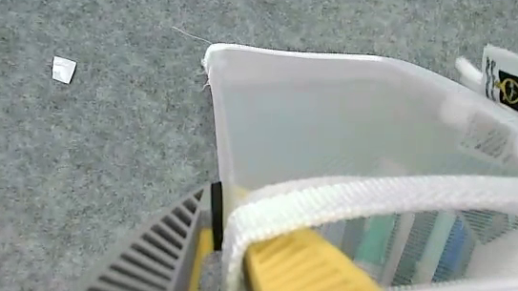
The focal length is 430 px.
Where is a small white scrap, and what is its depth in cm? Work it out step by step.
Pixel: (64, 68)
Edge pixels: (58, 81), (66, 58)
Size in the image = sqrt((66 - 58)**2 + (81 - 58)**2) = 24 px
True size ~ 1.5 cm
Distance from the camera = focal length * true size / size in the image = 430 * 1.5 / 24 = 26.9 cm
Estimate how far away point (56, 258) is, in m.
0.259
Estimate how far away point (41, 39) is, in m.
0.265
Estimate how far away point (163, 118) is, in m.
0.276
